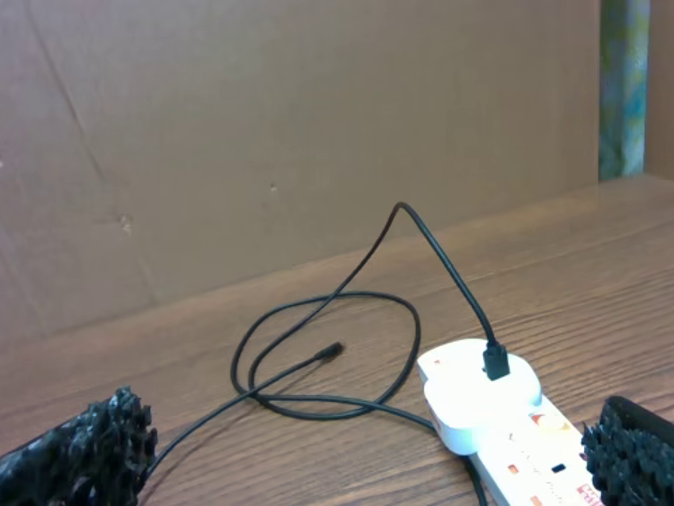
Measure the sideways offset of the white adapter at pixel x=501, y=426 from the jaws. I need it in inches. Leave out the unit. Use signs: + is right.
2.9
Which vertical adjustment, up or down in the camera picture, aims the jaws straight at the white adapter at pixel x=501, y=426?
down
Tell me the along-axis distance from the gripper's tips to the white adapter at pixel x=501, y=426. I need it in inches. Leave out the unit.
5.1
